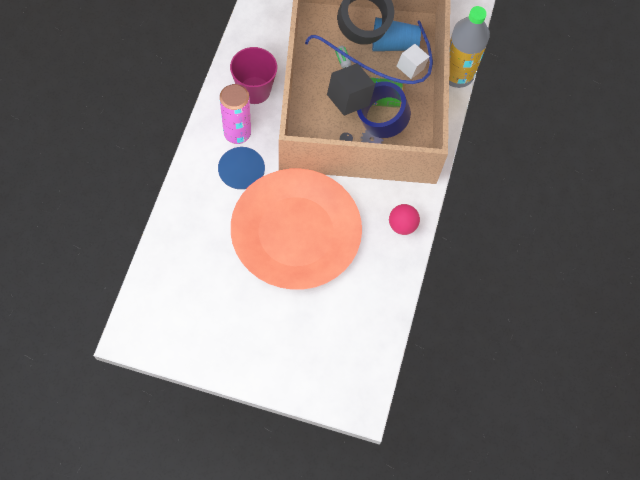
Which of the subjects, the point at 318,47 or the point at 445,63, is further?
the point at 318,47

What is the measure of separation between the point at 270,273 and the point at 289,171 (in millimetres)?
203

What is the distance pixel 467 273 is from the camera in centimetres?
244.5

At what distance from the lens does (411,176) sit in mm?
1612

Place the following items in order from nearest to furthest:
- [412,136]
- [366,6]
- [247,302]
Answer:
[247,302]
[412,136]
[366,6]

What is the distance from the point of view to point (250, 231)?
1.57 meters

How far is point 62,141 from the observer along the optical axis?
254.6 cm

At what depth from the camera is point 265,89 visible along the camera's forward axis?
1.63 meters

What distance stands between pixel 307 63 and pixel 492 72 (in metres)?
1.15

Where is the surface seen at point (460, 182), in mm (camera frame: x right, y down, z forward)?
(416, -170, 2555)

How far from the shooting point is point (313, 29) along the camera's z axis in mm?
1752

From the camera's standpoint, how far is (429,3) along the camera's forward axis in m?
1.75

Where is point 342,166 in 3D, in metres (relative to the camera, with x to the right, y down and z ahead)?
(0.042, -0.136, 1.594)

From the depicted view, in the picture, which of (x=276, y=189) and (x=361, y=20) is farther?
(x=361, y=20)

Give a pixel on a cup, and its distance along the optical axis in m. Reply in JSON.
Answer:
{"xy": [254, 72], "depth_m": 1.690}

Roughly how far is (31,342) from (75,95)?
77.2cm

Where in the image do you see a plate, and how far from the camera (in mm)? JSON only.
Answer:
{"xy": [296, 229], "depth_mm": 1581}

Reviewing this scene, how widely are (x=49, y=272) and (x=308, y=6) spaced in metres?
1.11

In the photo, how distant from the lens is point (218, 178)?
1.62 m
